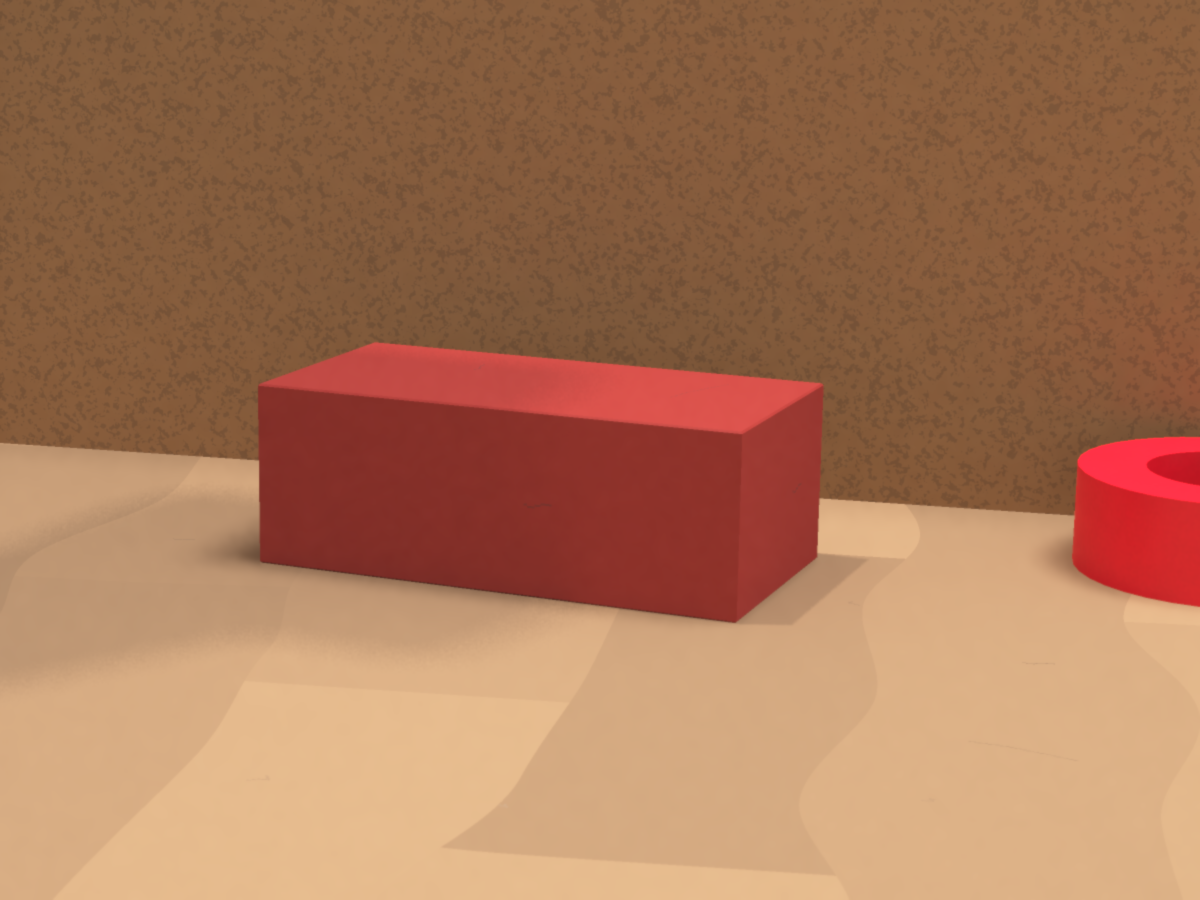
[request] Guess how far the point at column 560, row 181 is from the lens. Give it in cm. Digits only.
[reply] 53.6
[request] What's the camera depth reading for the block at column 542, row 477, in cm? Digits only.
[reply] 45.6
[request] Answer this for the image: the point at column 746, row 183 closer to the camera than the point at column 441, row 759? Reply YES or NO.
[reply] NO
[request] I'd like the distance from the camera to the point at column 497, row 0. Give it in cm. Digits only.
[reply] 53.0
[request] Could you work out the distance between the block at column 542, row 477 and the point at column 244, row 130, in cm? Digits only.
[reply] 13.4
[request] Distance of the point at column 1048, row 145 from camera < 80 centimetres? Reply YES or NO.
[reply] YES
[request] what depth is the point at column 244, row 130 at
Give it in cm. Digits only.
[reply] 54.8
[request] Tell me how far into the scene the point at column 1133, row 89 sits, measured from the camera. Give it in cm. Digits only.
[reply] 50.7
